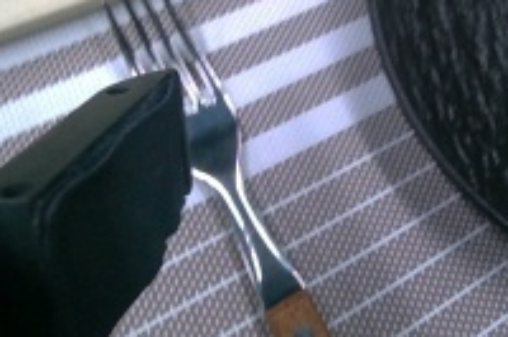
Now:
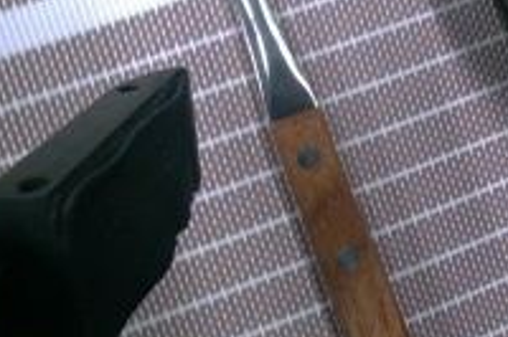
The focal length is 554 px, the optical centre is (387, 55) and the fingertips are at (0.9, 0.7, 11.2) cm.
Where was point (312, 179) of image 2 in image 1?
out of view
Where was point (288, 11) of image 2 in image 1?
[269, 208]
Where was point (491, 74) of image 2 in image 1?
[451, 233]
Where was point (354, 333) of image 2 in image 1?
out of view
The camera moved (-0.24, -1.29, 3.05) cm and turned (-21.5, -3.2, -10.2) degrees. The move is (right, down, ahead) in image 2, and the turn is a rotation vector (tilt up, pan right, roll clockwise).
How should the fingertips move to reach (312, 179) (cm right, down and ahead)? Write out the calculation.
Match in image 1: out of view, so can't triangulate
Estimated depth ~ 14.1 cm
Right of the camera = (x - centre x) * depth / focal length = (312 - 387) * 14.1 / 554 = -1.9 cm
Down from the camera = (y - centre y) * depth / focal length = (179 - 55) * 14.1 / 554 = 3.2 cm
Offset = (right, down, depth) - fingertips = (-1.9, 3.2, 14.1) - (0.9, 0.7, 11.2) = (-2.8, 2.5, 2.9) cm
Between the fingers? no
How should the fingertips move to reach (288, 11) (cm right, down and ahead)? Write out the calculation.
Match in image 1: (269, 208)
Lens distortion: small
Corrected for the turn = (269, 208) rotated by (21.5, 3.2, 10.2) degrees = (298, -23)
Shift in y = -23 - 11 = -34 px
Pixels from centre = -23 - 55 = -78 px
Depth = (focal length * move down - pixels from centre * move ahead) / shift = (554 * (-1.29) - (-78) * 3.05) / (-34) = (-714.66 - (-237.9)) / (-34) = -476.76 / (-34) = 14.0 cm
Right of the camera = (x - centre x) * depth / focal length = (288 - 387) * 14.0 / 554 = -2.5 cm
Down from the camera = (y - centre y) * depth / focal length = (11 - 55) * 14.0 / 554 = -1.1 cm
Offset = (right, down, depth) - fingertips = (-2.5, -1.1, 14.0) - (0.9, 0.7, 11.2) = (-3.4, -1.8, 2.8) cm
Between the fingers? no
